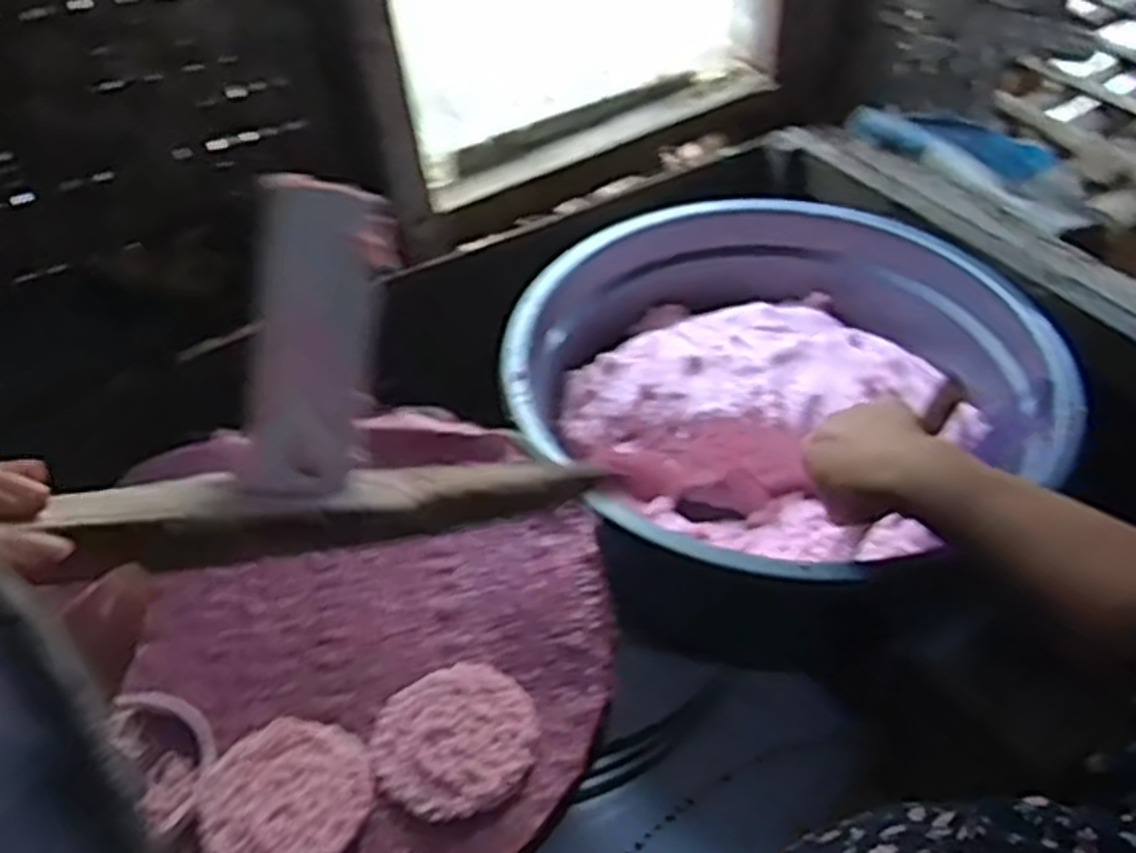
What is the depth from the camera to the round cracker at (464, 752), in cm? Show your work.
Edges: (368, 742), (537, 742)
Physical size parallel to the image plane ≈ 8.4 cm
Size in the image = 537 - 368 = 169 px
Focal length ≈ 1000 px
Depth = focal length * physical size / size in the image = 1000 * 8.4 / 169 = 49.7 cm
